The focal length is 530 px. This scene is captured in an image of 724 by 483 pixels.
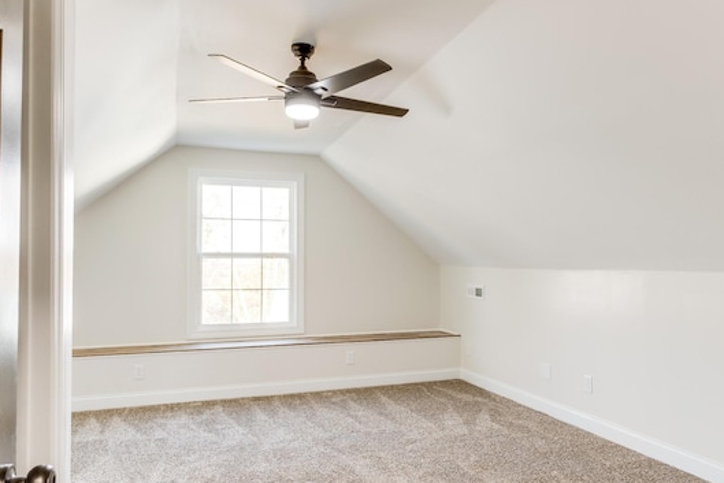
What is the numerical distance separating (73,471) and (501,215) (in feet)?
10.5

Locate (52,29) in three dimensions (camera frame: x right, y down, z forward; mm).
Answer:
(-668, -458, 1182)

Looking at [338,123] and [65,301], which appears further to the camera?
[338,123]

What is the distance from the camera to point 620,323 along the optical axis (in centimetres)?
352

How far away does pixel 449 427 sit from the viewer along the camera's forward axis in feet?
12.7

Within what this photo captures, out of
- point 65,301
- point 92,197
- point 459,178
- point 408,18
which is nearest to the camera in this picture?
point 65,301

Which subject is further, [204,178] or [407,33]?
[204,178]

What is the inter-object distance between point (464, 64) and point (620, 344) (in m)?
2.15

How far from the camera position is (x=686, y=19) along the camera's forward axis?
1.83m

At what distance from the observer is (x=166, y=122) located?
13.2ft

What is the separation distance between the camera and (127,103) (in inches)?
119

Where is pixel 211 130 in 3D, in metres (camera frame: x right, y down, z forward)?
(-1.26, -0.93, 4.50)

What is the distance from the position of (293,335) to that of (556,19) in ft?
13.0

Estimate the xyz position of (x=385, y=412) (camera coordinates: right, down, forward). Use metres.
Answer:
(0.19, 1.39, 4.28)

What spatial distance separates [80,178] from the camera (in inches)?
142

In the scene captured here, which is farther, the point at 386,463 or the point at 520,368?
the point at 520,368

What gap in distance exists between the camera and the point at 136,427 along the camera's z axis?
3.95 m

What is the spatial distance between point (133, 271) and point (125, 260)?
12 cm

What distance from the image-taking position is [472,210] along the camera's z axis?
411cm

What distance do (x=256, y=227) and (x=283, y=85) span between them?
114 inches

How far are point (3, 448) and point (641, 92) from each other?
240 centimetres

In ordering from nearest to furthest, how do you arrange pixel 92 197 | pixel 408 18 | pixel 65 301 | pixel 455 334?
pixel 65 301, pixel 408 18, pixel 92 197, pixel 455 334

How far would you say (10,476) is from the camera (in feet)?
2.70
